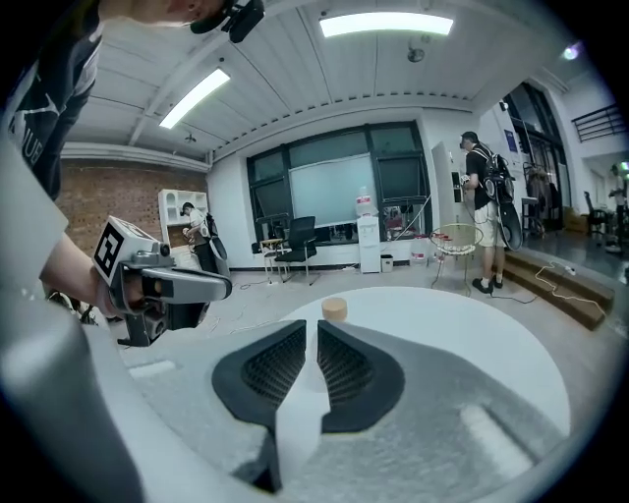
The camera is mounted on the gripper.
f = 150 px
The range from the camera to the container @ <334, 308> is 0.5ft.
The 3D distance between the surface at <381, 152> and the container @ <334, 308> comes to 10.0ft.
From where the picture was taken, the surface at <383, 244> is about 7.6ft away.
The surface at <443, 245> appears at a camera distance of 5.1ft.
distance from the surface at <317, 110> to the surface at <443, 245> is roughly 9.4ft
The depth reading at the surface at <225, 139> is 8.0ft.
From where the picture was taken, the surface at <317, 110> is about 6.7ft away.
